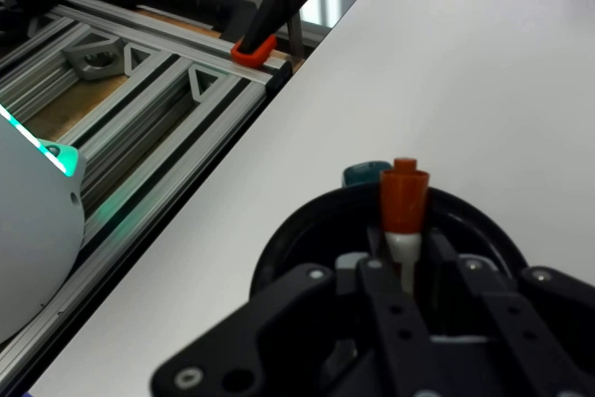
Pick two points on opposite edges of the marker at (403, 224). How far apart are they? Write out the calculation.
Physical size: about 1.5 cm
Edge pixels: (381, 222), (422, 227)
Size in pixels = sqrt((422 - 381)^2 + (227 - 222)^2) = 41 px
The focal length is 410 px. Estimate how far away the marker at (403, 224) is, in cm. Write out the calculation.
Depth = focal length * physical size / size in pixels = 410 * 1.5 / 41 = 15.0 cm
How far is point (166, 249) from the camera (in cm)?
26.5
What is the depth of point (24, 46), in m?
0.384
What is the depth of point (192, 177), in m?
0.297
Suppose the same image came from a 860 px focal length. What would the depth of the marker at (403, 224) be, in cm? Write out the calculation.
Depth = focal length * physical size / size in pixels = 860 * 1.5 / 41 = 31.5 cm
